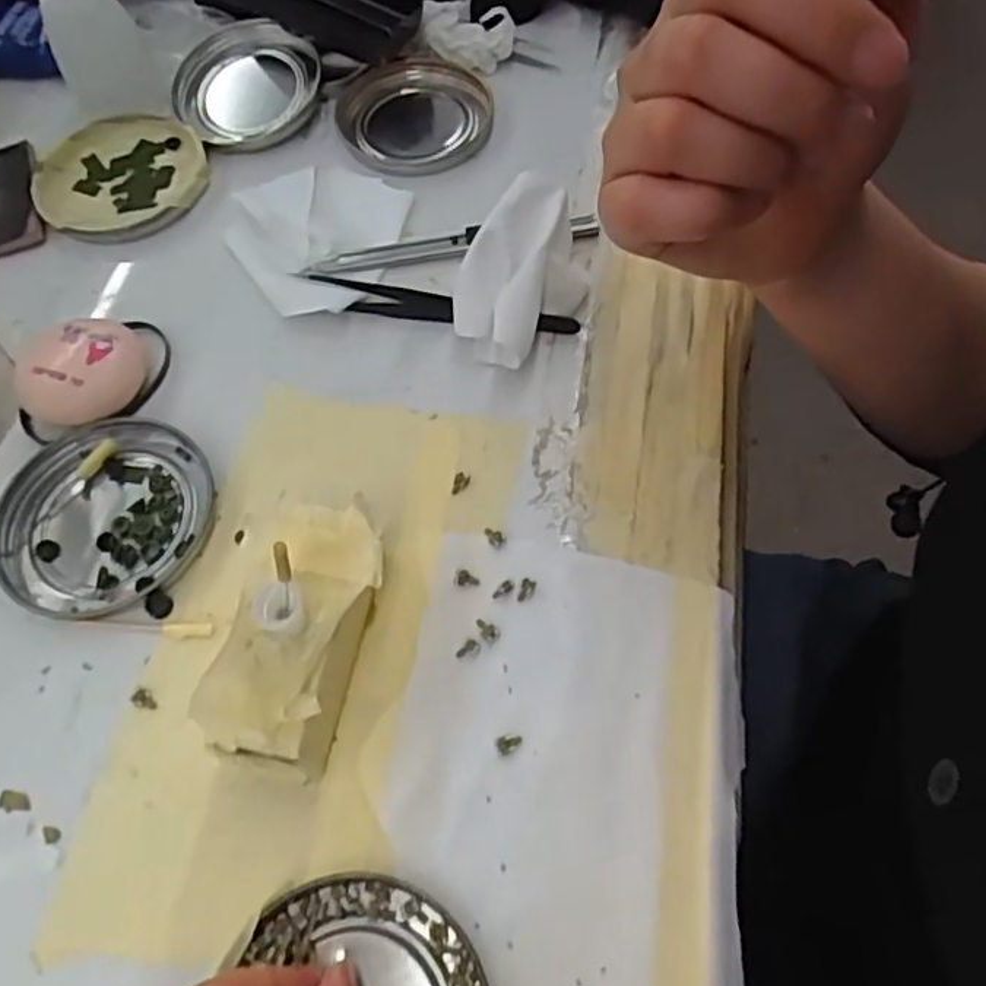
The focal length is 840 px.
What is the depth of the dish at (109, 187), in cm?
40.9
